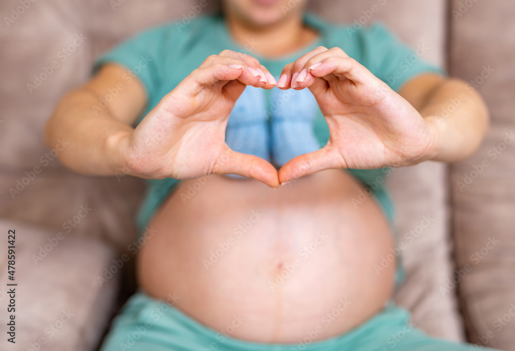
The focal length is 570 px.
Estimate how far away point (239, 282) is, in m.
0.616
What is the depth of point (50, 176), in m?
0.840
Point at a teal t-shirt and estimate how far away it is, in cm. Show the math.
Location: (213, 37)
Endpoints: (95, 68), (442, 73)
Size in the image = √((442 - 95)² + (73 - 68)²) = 347 px
Real size ≈ 46.0 cm
Distance from the camera = focal length · real size / size in the image = 570 · 46.0 / 347 = 75.6 cm
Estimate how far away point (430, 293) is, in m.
0.747
